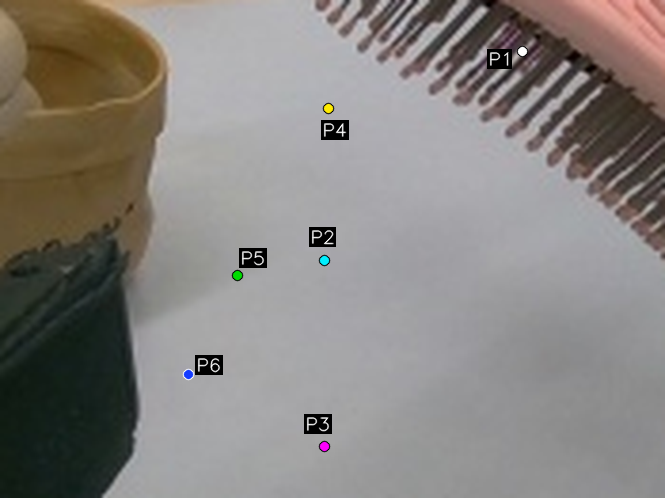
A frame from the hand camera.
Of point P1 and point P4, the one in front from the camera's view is point P1.
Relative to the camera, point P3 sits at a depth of 249 millimetres.
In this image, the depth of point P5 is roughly 298 millimetres.
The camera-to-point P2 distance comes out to 316 millimetres.
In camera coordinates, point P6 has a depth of 258 millimetres.
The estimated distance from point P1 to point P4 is 267 millimetres.
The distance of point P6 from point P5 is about 50 millimetres.
